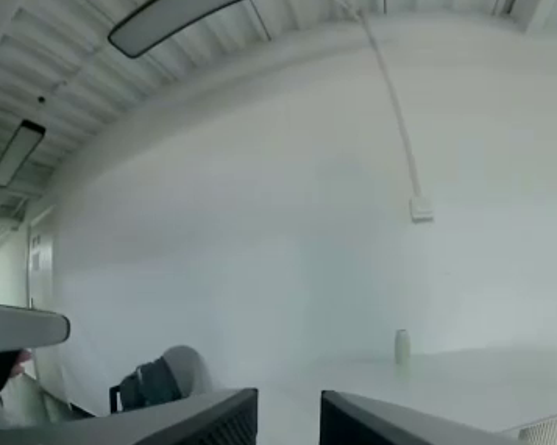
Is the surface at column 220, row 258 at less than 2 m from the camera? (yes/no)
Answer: Yes.
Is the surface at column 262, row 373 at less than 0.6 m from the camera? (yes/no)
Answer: No.
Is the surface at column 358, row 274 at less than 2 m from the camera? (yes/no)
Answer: Yes.
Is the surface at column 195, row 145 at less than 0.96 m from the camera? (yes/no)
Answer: No.
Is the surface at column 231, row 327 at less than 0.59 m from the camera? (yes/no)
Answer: No.
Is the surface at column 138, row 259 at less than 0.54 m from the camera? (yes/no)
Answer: No.
